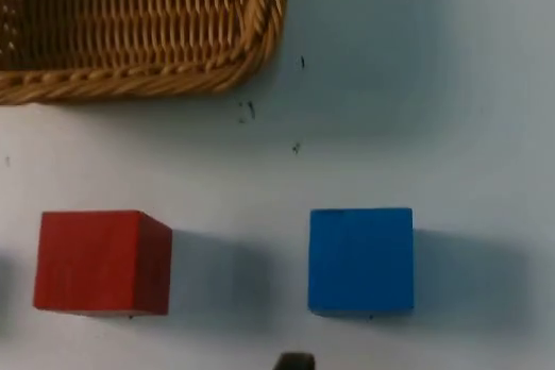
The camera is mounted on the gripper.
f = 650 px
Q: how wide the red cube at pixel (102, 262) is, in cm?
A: 6.6 centimeters
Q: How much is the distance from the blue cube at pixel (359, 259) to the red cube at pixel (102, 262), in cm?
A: 12.4 centimeters
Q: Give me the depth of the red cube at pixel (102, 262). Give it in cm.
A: 31.4 centimeters
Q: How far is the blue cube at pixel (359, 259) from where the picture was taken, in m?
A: 0.303 meters
